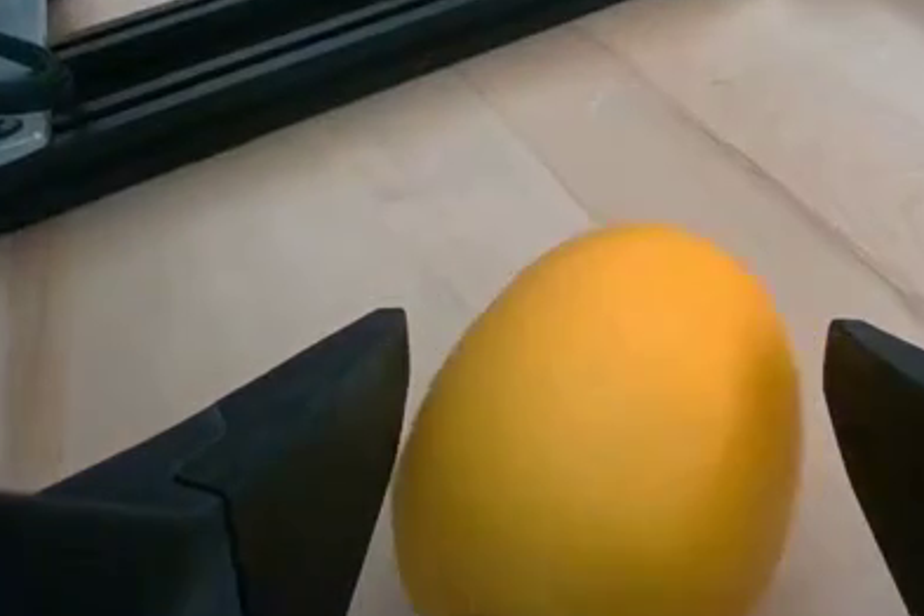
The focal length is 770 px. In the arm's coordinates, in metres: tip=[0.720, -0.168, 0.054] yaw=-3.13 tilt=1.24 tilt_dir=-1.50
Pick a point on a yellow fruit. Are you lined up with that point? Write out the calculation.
Yellow fruit: pixel (593, 490)
Spot straight below the gripper: (628, 345)
Error right in the picture ≈ -0.005 m
Error up in the picture ≈ -0.024 m
Picture right, in the arm's axes = (cos(yaw), sin(yaw)) = (cos(-3.13), sin(-3.13)) = (-1.000, -0.012)
Picture up, in the arm's axes = (-sin(yaw), cos(yaw)) = (0.012, -1.000)
Move = error right × picture right + error up × picture up = -0.005 × (-1.000, -0.012) + (-0.024) × (0.012, -1.000) = (0.005, 0.024) m
Goal = tip + move = (0.720, -0.168) + (0.005, 0.024) = (0.725, -0.144) m
Distance to move = √(0.005² + 0.024²) = 0.025 m
Lined up (within 0.02 m)? 0.025 ≥ 0.02, so no
